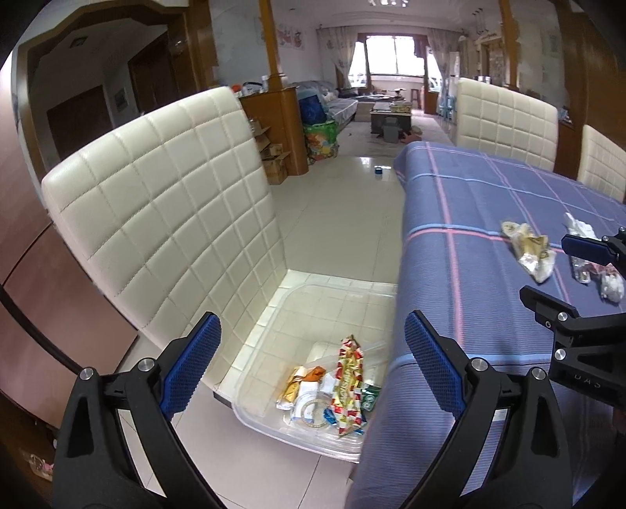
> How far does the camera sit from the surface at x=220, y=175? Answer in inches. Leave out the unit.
15.4
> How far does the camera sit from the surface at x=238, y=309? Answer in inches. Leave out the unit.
19.1
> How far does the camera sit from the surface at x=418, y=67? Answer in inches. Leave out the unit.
154.2
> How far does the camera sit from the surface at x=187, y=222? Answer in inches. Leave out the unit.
13.4
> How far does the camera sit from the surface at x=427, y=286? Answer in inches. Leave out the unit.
8.3
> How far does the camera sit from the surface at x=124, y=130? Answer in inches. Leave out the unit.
9.0
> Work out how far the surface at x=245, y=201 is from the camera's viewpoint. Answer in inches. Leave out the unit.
17.9
